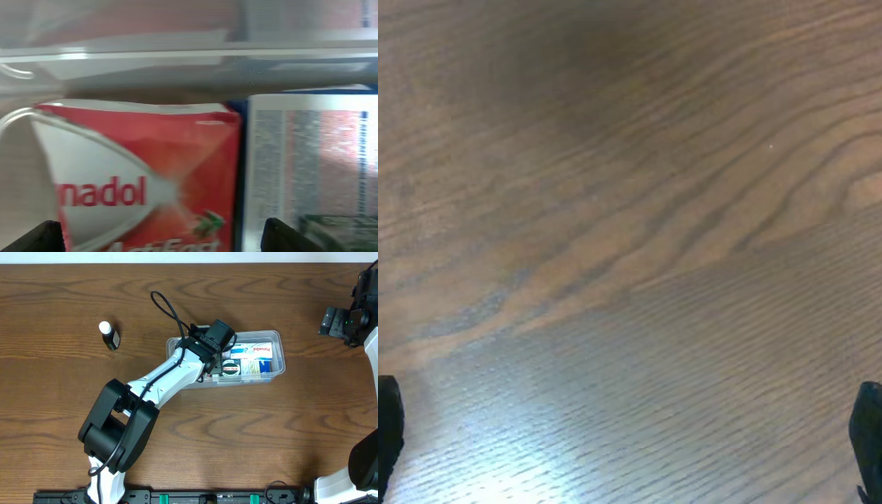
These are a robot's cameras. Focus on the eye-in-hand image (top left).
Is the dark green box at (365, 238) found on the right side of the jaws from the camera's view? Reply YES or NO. YES.
